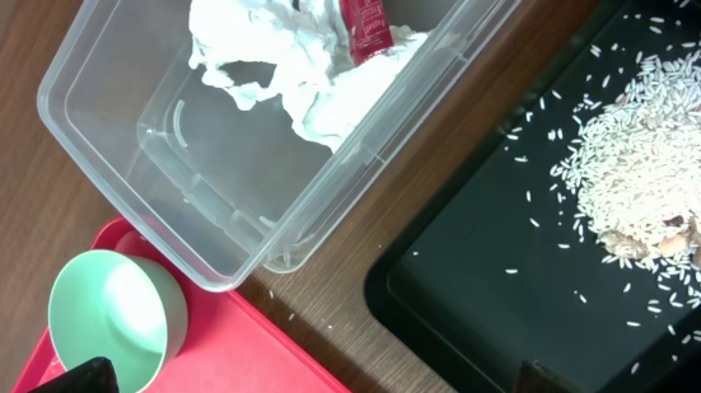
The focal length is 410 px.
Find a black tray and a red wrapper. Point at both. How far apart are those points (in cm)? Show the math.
Black tray: at (480, 318), depth ≈ 28.0 cm
Red wrapper: at (367, 36), depth ≈ 25.6 cm
Difference in the image plane ≈ 19.8 cm
Depth difference = 28.0 − 25.6 = 2.4 cm
Total distance = √(difference in the image plane² + depth difference²) = √(19.8² + 2.4²) = 19.9 cm
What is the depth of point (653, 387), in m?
0.25
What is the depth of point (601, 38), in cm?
24.8
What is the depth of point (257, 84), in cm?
30.9
